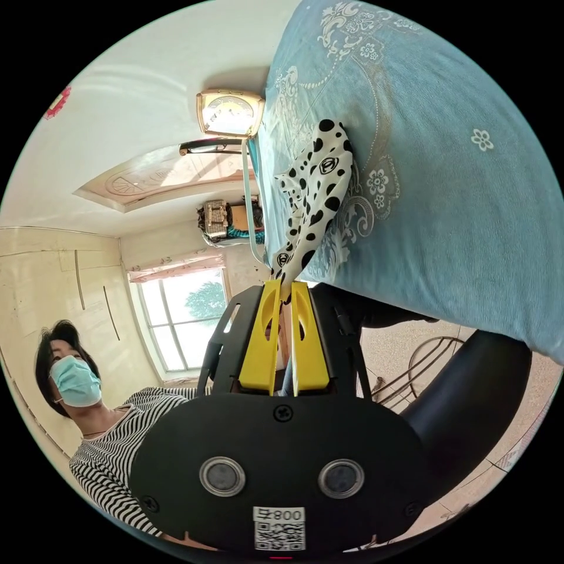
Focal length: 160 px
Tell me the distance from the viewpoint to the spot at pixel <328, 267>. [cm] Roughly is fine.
Approx. 33 cm
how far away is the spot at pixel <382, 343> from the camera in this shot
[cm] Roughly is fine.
Approx. 84 cm
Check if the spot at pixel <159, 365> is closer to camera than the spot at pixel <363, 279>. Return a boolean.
False
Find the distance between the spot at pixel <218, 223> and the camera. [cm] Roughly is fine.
Approx. 211 cm
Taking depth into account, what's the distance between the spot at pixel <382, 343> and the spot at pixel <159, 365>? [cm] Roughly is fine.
Approx. 464 cm
